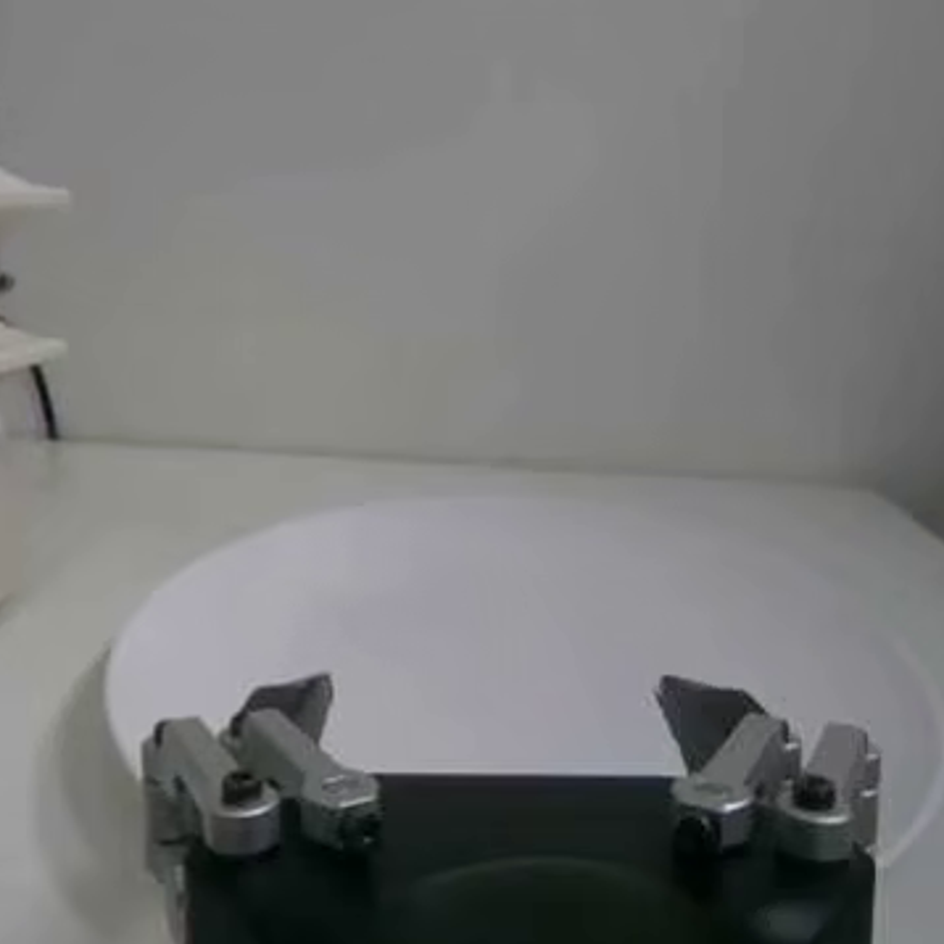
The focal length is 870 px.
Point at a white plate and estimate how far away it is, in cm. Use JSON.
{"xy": [497, 618], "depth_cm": 41.4}
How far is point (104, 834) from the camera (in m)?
0.274
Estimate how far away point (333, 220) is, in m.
0.599
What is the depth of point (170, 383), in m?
0.648
